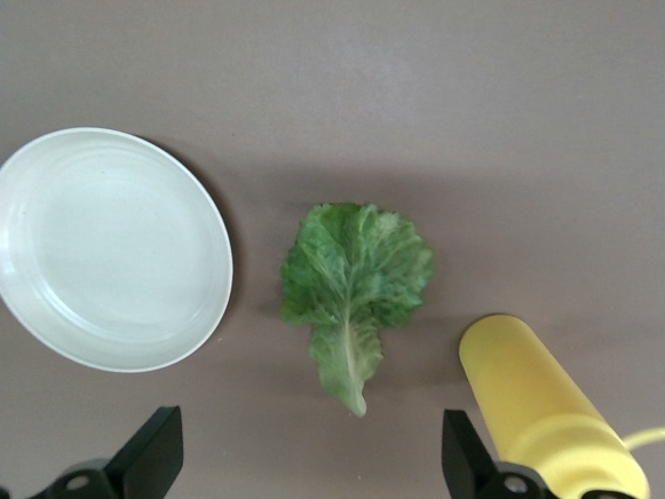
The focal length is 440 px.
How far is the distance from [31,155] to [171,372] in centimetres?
20.8

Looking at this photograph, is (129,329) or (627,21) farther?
(129,329)

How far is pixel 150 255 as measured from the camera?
0.367m

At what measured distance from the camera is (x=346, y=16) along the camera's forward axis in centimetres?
31.5

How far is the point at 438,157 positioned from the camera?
0.335m

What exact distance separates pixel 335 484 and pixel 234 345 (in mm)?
172

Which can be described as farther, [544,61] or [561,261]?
[561,261]

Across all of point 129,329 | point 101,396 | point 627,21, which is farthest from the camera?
point 101,396

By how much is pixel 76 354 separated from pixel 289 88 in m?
0.283

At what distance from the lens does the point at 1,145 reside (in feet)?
1.176

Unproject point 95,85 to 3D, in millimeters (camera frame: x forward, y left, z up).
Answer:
(341, 179, 124)

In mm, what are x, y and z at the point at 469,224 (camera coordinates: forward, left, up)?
(347, -109, 19)

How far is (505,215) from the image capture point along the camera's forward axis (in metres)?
0.342

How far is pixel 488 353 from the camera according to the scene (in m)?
0.321

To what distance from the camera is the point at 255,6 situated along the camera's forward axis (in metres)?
0.318

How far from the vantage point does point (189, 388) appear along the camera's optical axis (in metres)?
0.405

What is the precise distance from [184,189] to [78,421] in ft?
0.853

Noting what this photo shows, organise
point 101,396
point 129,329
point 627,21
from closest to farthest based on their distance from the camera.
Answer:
point 627,21 → point 129,329 → point 101,396

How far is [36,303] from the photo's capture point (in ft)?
1.230

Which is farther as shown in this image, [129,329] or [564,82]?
[129,329]

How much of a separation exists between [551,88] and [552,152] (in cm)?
4.6

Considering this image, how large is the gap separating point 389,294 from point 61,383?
1.041 feet

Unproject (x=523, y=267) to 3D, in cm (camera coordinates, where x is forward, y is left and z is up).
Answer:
(35.2, -15.4, -1.4)
